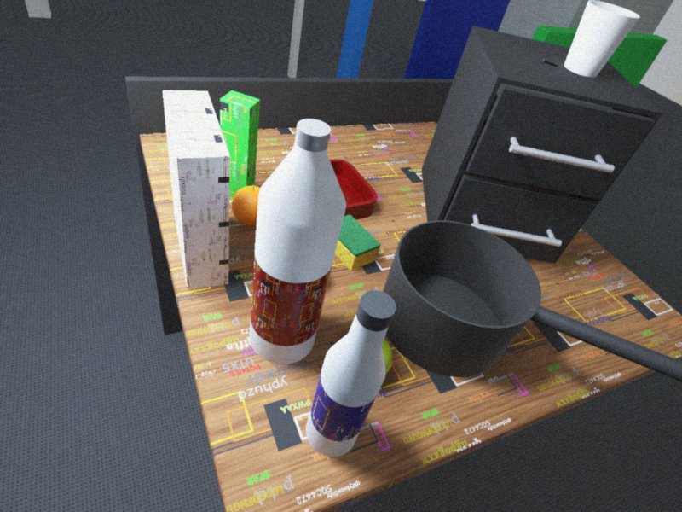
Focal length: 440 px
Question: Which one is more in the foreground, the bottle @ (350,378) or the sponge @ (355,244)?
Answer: bottle

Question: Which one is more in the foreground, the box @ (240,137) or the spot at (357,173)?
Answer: box @ (240,137)

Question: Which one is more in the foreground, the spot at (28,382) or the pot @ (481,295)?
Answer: pot @ (481,295)

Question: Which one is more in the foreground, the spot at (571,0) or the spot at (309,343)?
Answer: spot at (309,343)

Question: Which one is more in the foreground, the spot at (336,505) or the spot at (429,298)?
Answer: spot at (336,505)

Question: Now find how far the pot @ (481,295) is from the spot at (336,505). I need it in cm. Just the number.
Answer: 39.6

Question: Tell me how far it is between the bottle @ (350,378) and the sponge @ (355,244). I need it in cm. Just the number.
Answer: 33.6

